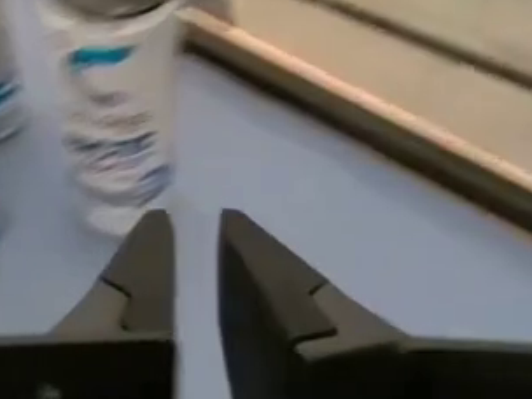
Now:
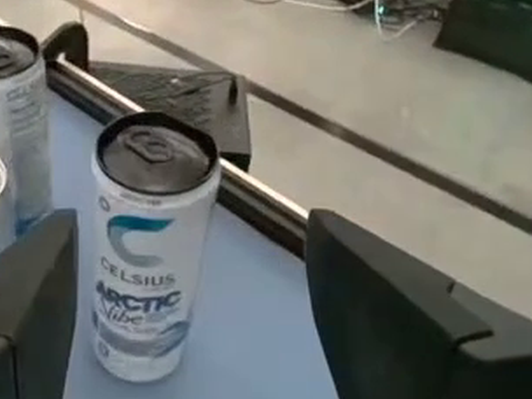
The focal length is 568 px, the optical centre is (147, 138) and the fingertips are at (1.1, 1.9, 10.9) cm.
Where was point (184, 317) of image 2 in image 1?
[164, 161]
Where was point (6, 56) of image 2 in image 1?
out of view
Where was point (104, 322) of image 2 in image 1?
[81, 179]
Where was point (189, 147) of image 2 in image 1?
out of view
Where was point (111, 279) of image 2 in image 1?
[78, 127]
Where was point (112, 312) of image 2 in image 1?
[86, 163]
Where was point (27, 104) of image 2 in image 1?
out of view
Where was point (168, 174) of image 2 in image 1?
out of view
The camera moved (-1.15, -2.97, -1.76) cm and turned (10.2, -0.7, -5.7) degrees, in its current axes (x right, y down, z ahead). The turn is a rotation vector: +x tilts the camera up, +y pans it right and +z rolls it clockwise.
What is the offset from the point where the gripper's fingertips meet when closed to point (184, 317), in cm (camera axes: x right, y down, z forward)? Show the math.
Match in image 1: (164, 161)
Lens distortion: small
With the camera's turn undone = (164, 161) rotated by (-10.2, 0.7, 5.7) degrees = (164, 266)
Parallax in y = 266 - 317 = -51 px
Pixels from centre = 266 - 138 = 128 px
Depth = (focal length × move down - pixels from centre × move ahead) / parallax = (568 × (-2.97) - 128 × (-1.76)) / (-51) = (-1686.96 - (-225.28)) / (-51) = -1461.68 / (-51) = 28.7 cm
Right of the camera = (x - centre x) × depth / focal length = (184 - 147) × 28.7 / 568 = 1.9 cm
Down from the camera = (y - centre y) × depth / focal length = (317 - 138) × 28.7 / 568 = 9.0 cm
Offset = (right, down, depth) - fingertips = (1.9, 9.0, 28.7) - (1.1, 1.9, 10.9) = (0.8, 7.1, 17.8) cm
If I closed now, would that point be between the fingertips? no
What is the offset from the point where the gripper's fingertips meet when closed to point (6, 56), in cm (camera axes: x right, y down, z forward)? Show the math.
Match in image 1: out of view, so can't triangulate
Depth ≈ 30.9 cm
Right of the camera = (x - centre x) × depth / focal length = (6 - 147) × 30.9 / 568 = -7.7 cm
Down from the camera = (y - centre y) × depth / focal length = (56 - 138) × 30.9 / 568 = -4.5 cm
Offset = (right, down, depth) - fingertips = (-7.7, -4.5, 30.9) - (1.1, 1.9, 10.9) = (-8.8, -6.4, 20.0) cm
If I closed now, would that point be between the fingertips? no
